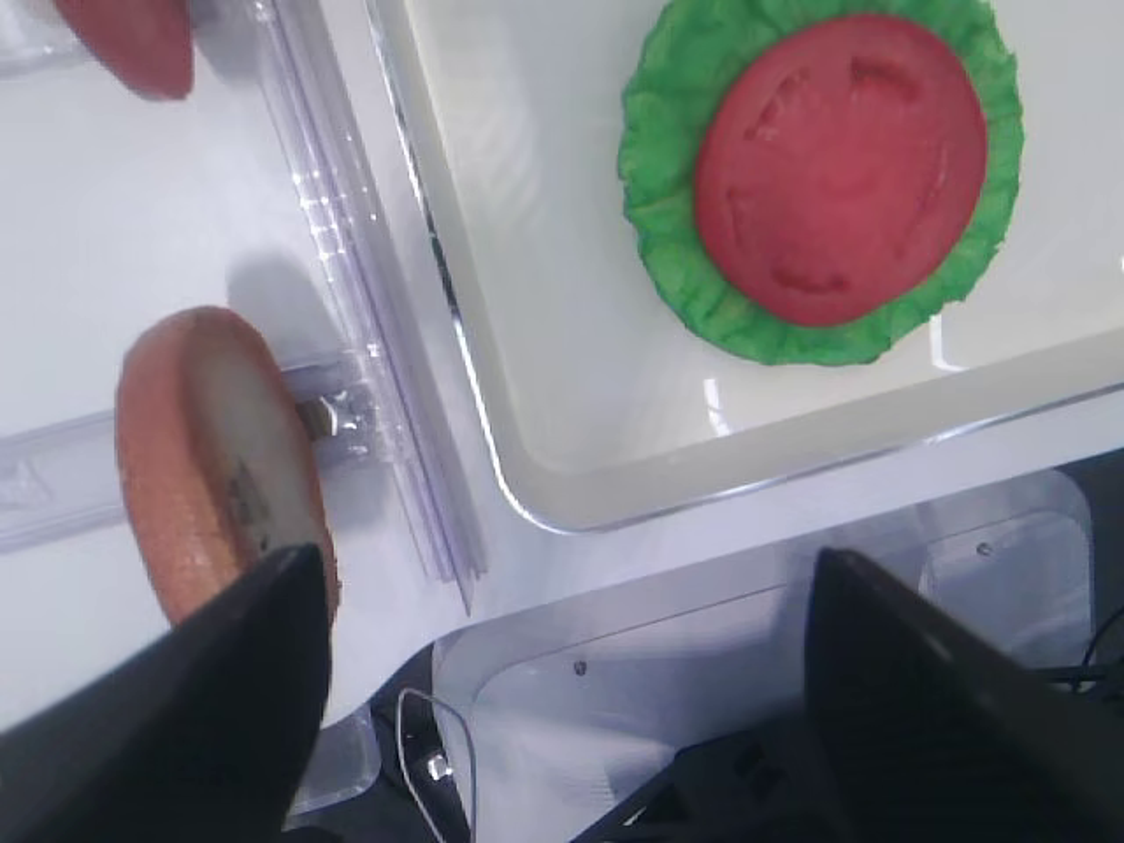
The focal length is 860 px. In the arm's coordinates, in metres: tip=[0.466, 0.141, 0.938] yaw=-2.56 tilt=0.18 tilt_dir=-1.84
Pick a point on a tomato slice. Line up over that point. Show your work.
Tomato slice: at (840, 171)
Going straight down, the gripper lands at: (496, 348)
Offset right in the picture ≈ 0.094 m
Offset up in the picture ≈ 0.053 m
Picture right, in the arm's axes = (cos(yaw), sin(yaw)) = (cos(-2.56), sin(-2.56)) = (-0.836, -0.549)
Picture up, in the arm's axes = (-sin(yaw), cos(yaw)) = (0.549, -0.836)
Move = offset right × picture right + offset up × picture up = 0.094 × (-0.836, -0.549) + 0.053 × (0.549, -0.836) = (-0.049, -0.096) m
New position = tip + move = (0.466, 0.141) + (-0.049, -0.096) = (0.417, 0.045) m
Length of the move = √((-0.049)² + (-0.096)²) = 0.108 m
Lined up before the move (within 0.02 m)? 0.108 ≥ 0.02, so no
